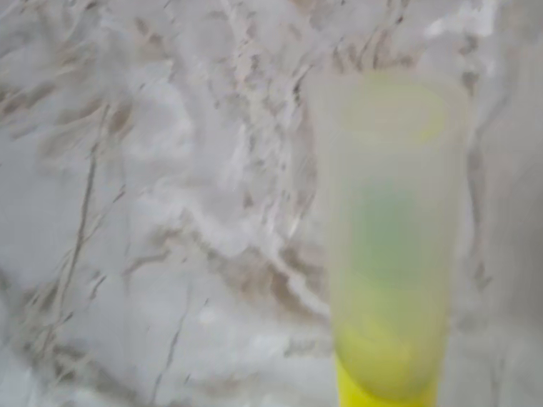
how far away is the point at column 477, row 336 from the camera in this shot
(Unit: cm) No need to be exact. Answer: It's 15 cm away.
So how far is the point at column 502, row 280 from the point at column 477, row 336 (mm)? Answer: 19 mm
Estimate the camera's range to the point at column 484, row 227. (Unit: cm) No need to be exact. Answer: 15 cm, roughly.
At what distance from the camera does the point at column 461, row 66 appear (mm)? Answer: About 159 mm from the camera.
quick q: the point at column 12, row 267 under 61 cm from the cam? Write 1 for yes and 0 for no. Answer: 1
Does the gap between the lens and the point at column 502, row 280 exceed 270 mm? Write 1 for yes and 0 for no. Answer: 0
